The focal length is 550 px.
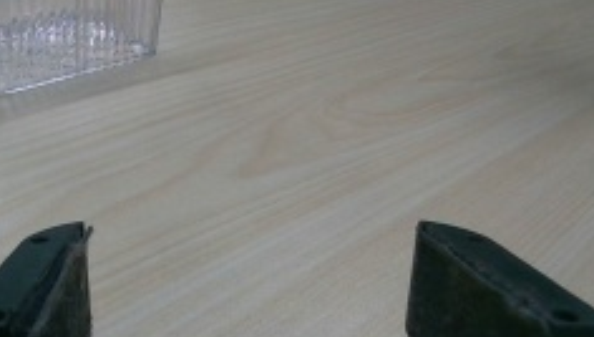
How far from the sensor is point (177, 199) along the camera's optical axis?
19.9cm

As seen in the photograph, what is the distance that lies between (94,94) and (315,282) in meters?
0.145

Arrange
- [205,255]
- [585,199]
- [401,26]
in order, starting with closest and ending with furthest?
[205,255]
[585,199]
[401,26]

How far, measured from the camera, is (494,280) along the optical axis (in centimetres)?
8.2

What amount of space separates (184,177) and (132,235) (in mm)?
40

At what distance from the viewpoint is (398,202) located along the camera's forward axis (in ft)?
0.748

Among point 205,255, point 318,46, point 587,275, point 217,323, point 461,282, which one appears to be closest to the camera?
point 461,282

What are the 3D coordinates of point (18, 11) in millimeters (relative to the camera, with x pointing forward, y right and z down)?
(222, -117, -67)

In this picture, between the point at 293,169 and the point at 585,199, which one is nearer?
the point at 293,169

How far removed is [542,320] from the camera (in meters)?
0.071

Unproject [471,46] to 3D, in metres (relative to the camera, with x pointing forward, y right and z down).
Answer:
(0.404, 0.116, -0.082)

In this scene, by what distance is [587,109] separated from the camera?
0.347m

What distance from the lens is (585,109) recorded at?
346 millimetres

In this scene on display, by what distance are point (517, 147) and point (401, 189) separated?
8.5cm

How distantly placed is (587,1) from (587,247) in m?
0.416

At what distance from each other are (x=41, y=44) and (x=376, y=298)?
0.596 ft

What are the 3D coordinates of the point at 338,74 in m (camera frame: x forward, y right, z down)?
(0.323, 0.022, -0.053)

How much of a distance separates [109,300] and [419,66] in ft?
0.857

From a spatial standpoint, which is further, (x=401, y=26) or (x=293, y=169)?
(x=401, y=26)

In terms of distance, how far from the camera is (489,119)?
1.022ft

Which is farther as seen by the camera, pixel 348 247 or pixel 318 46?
pixel 318 46

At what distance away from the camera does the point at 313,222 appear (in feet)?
0.674

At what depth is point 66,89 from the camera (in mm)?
251
